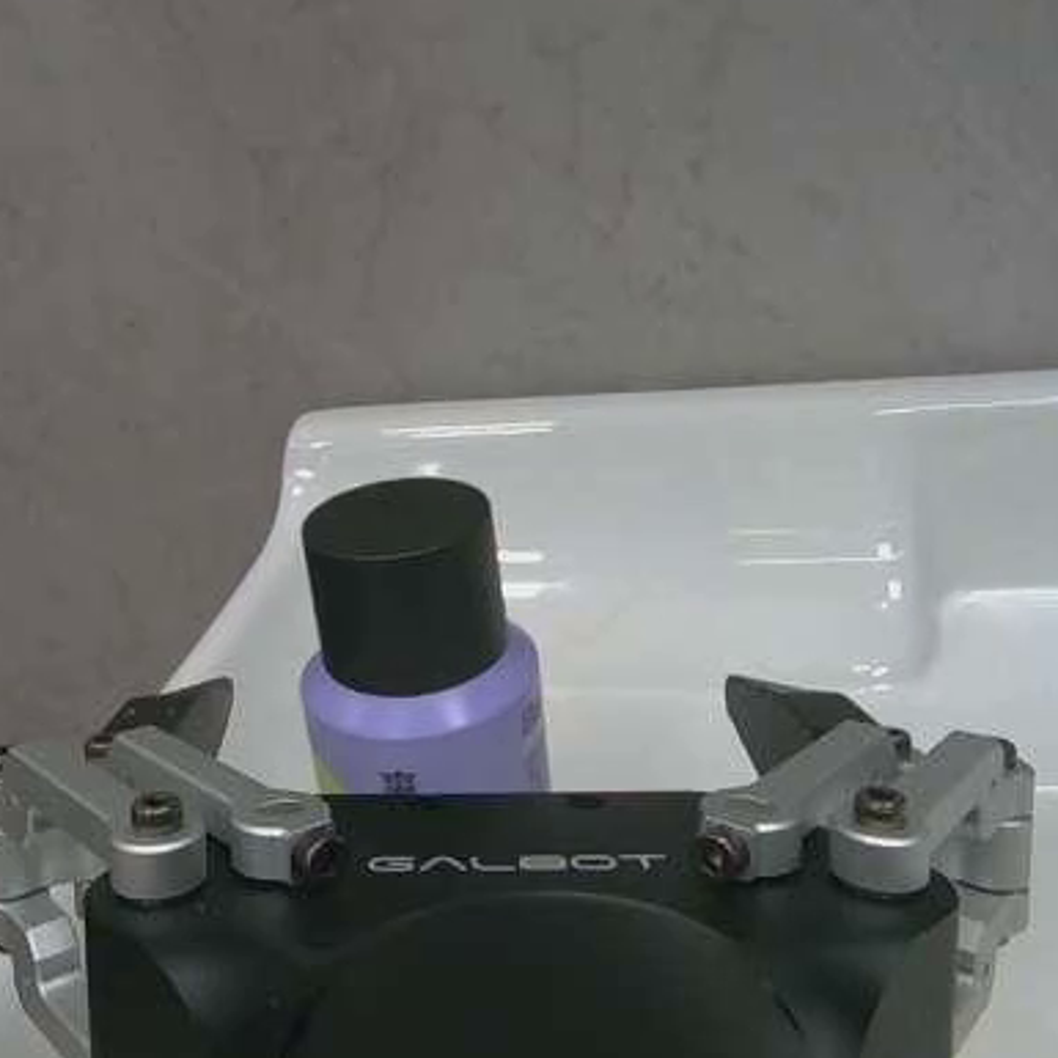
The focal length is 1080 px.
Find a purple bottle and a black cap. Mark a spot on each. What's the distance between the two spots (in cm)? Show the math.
Purple bottle: at (424, 682), depth: about 19.5 cm
Black cap: at (399, 553), depth: about 18.9 cm
Offset across the image: about 2.4 cm
Depth offset = 19.5 - 18.9 = 0.6 cm
Total distance = sqrt(offset across the image^2 + depth offset^2) = sqrt(2.4^2 + 0.6^2) = 2.5 cm
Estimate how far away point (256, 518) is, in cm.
44.6
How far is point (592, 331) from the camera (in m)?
0.387
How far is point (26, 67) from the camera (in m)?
0.392
